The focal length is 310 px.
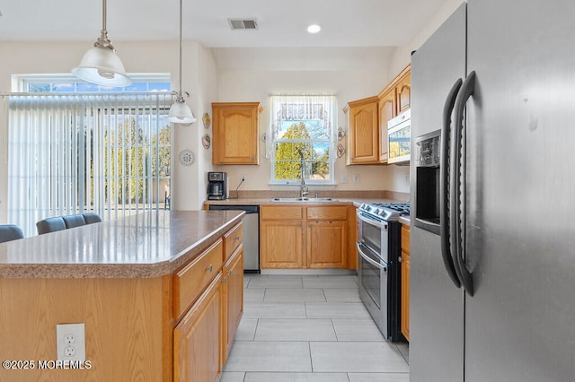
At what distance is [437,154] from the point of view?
3.89ft

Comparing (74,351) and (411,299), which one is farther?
(411,299)

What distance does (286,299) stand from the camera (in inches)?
118

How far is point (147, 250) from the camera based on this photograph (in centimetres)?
105

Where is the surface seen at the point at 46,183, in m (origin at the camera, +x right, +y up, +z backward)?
(-2.70, 0.09, -3.48)

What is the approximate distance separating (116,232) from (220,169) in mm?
2961

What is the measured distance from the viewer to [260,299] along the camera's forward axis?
2.98m

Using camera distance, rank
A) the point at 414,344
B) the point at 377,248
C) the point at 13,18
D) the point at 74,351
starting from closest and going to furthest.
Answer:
the point at 74,351 → the point at 414,344 → the point at 377,248 → the point at 13,18

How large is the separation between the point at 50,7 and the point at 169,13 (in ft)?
3.44

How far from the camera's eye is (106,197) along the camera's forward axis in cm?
345

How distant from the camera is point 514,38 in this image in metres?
0.73

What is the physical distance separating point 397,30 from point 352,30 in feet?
1.50

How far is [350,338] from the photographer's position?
2242 millimetres

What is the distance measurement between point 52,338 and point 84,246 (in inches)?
12.5

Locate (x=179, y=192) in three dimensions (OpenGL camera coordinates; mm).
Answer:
(-1206, -15, -3465)

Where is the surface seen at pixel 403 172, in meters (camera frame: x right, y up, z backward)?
(1.38, 0.22, -3.70)

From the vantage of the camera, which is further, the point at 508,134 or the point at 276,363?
the point at 276,363

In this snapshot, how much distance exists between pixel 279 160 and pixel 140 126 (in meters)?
1.85

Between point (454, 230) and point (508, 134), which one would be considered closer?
point (508, 134)

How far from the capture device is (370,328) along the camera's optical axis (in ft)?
7.85

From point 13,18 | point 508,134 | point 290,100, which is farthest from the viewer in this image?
point 290,100

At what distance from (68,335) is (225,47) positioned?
3.48m

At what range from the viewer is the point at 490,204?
81cm
